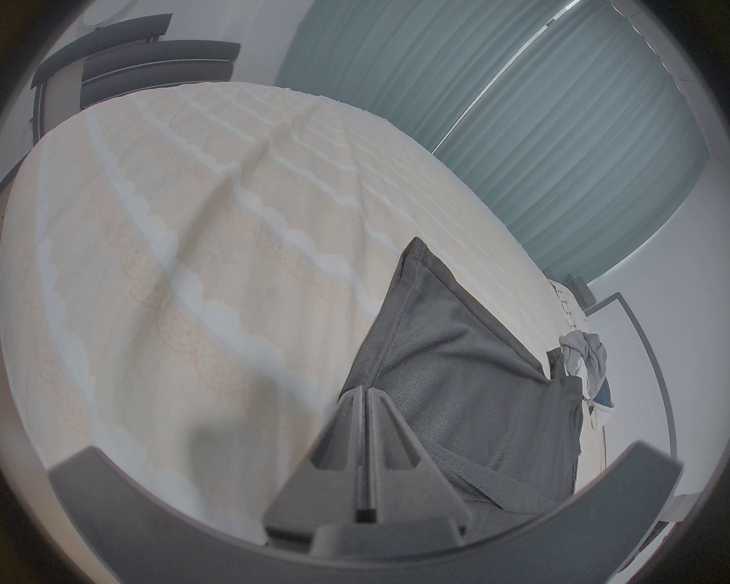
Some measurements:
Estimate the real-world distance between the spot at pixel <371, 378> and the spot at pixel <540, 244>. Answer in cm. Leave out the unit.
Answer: 181.3
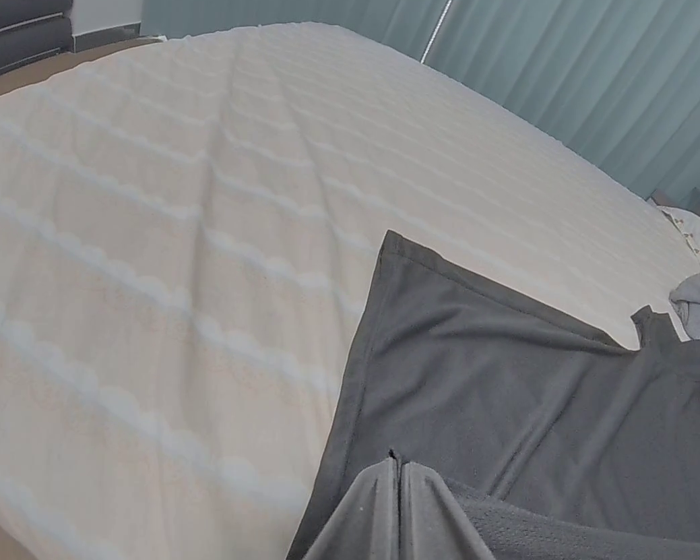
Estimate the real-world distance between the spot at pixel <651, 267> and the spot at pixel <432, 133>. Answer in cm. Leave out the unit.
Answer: 57.7
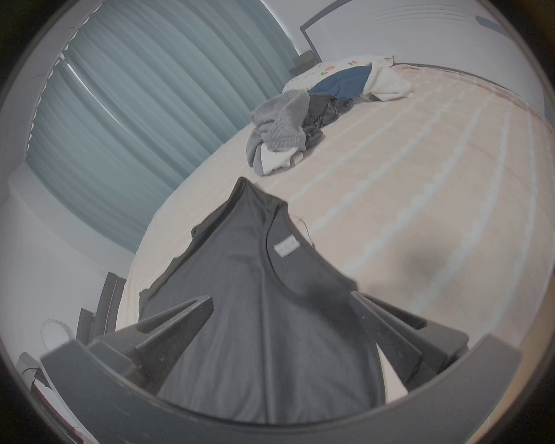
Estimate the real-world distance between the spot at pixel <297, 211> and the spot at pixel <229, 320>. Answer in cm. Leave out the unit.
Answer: 19.7
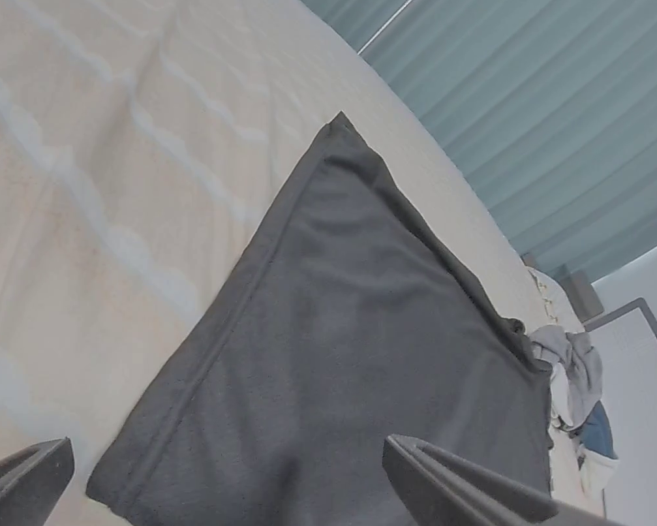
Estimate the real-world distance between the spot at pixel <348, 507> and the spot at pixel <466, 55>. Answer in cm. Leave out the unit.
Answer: 173.0
